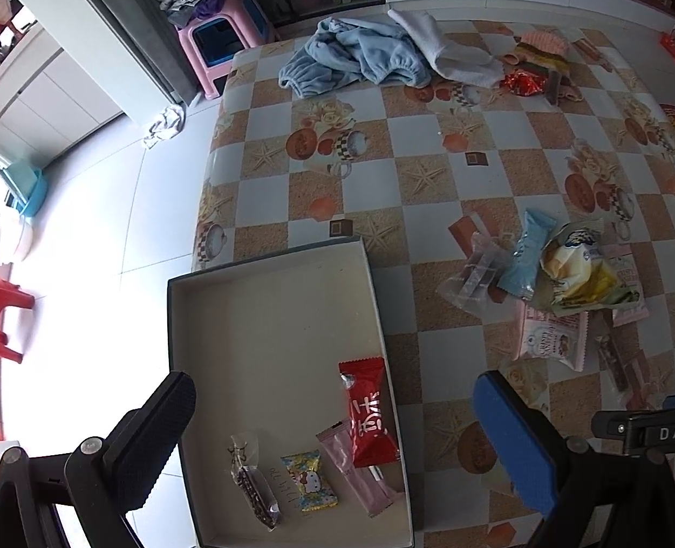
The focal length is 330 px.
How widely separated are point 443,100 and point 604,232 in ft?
0.849

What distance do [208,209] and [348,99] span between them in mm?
234

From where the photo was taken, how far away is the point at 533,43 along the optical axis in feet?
1.177

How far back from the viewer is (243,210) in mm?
376

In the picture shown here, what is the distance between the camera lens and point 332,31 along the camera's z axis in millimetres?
389

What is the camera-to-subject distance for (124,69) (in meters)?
1.038

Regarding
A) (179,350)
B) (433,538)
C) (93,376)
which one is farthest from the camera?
(93,376)

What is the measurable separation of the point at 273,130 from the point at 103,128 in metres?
1.907

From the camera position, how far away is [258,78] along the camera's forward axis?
17.92 inches

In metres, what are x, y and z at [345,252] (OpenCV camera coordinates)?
(0.008, -0.021, 0.327)

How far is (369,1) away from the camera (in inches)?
45.32

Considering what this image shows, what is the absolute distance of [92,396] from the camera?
100.8 cm

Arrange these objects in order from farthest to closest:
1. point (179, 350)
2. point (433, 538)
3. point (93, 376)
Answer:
point (93, 376) > point (179, 350) > point (433, 538)

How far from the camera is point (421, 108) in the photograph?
376 millimetres

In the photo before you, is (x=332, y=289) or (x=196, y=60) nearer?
(x=332, y=289)

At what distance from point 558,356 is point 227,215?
387 millimetres

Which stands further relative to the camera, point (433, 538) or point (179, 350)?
point (179, 350)

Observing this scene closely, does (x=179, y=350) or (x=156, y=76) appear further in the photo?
(x=156, y=76)

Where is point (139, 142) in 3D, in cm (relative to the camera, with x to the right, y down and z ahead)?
(-99.7, -67.1, 136.8)

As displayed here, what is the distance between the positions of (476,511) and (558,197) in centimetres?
34.4

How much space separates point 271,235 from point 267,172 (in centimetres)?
8.7

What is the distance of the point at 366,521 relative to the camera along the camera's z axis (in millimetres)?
249

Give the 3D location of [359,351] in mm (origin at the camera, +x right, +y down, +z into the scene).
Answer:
(20, 71, 301)
